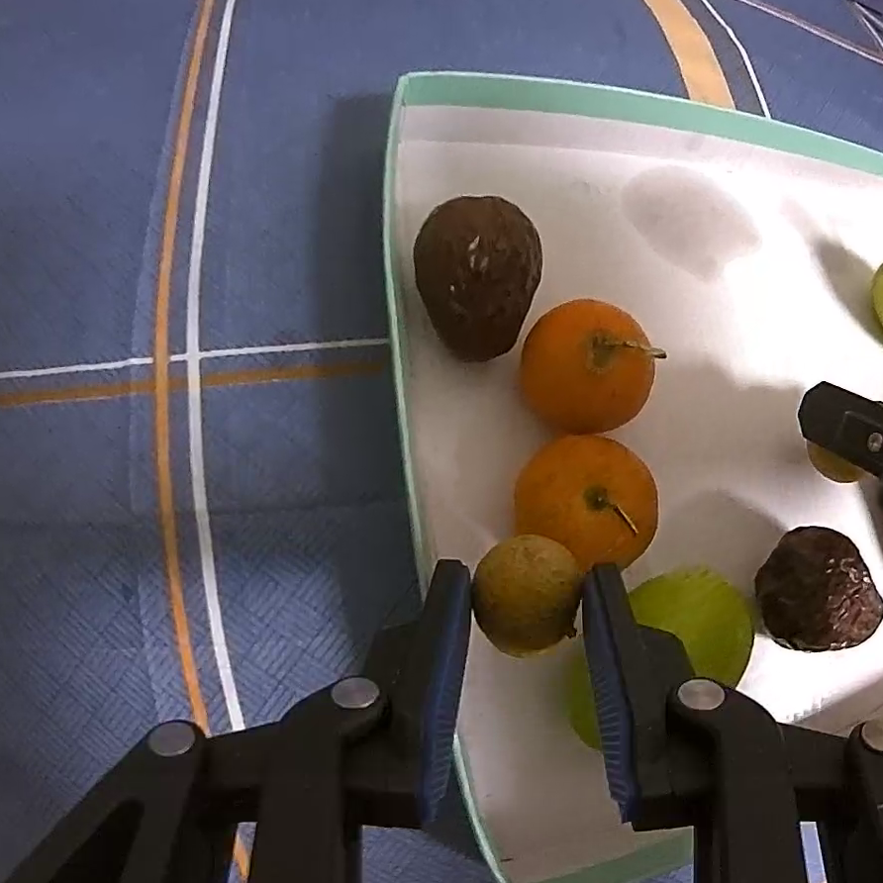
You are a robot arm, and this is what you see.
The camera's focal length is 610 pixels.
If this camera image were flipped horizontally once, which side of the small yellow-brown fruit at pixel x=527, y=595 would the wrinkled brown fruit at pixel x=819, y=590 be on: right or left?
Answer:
left
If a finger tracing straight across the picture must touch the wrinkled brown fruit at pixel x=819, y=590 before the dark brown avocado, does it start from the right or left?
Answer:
right
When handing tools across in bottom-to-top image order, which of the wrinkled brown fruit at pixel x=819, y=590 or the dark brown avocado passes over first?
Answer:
the wrinkled brown fruit
